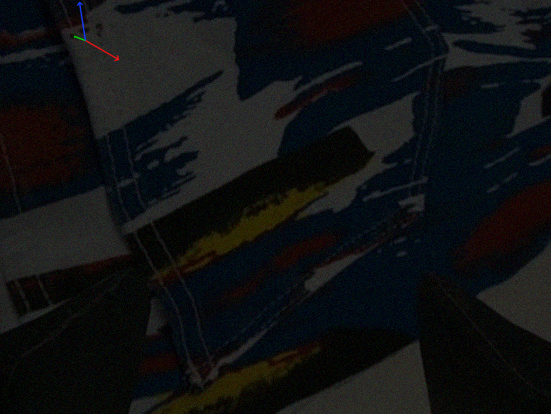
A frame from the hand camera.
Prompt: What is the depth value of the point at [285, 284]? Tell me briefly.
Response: Somewhere near 24.6cm.

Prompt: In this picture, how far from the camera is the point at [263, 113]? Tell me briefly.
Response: Maybe 23.4cm.

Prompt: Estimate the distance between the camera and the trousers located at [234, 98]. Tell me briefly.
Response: Looks like 22.7cm.

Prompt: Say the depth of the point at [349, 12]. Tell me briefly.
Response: 24.9cm, roughly.

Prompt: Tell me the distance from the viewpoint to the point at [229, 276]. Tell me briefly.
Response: Around 23.2cm.

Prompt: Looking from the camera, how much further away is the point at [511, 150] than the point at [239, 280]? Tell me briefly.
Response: 8.8cm farther.

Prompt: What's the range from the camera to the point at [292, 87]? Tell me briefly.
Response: Maybe 24.0cm.

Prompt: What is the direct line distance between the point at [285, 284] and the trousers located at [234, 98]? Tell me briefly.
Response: That's roughly 7.4cm.

